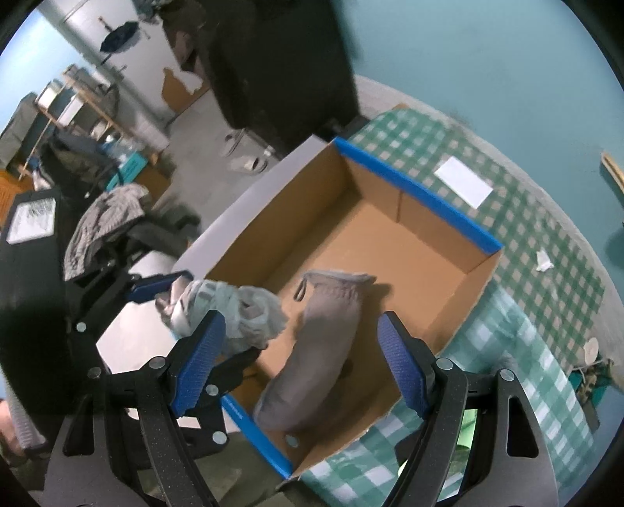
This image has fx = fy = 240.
Prompt: Guess how far the spot at (348, 269) is from the lens. Measure in mm. Leave out the unit.
Response: 324

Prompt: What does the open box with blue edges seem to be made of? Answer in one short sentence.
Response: It seems to be made of cardboard.

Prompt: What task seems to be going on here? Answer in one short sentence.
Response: Cloth items seem to be getting put into or taken out of a container.

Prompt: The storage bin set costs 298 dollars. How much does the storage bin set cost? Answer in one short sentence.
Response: The storage bin set costs 298 dollars.

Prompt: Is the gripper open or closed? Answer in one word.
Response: Open

